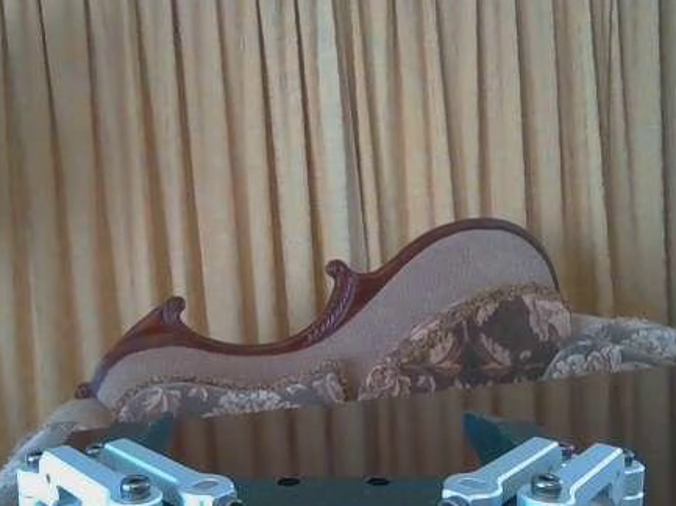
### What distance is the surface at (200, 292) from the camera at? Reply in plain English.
Somewhere near 2.54 m.

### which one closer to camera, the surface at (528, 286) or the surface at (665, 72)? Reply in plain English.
The surface at (528, 286) is nearer the lens.

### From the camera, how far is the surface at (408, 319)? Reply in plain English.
2.08 m from the camera.

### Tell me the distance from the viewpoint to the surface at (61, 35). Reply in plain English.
The camera is 2.40 m from the surface at (61, 35).

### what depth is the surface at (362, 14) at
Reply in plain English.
Around 2.68 m.

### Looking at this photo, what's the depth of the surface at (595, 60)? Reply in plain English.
Maybe 2.91 m.

